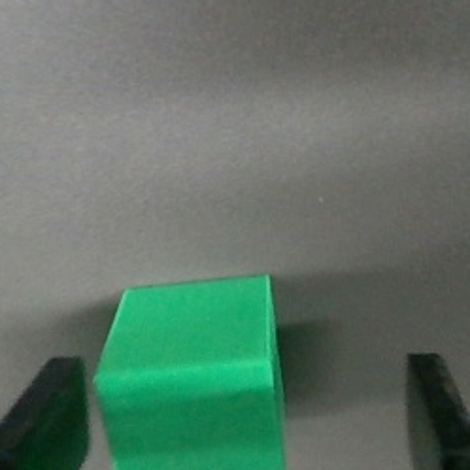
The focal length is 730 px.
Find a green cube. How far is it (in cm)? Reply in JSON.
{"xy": [191, 395], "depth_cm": 13.9}
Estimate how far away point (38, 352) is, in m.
0.176
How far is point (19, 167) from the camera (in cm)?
16.2
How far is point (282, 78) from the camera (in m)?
0.158
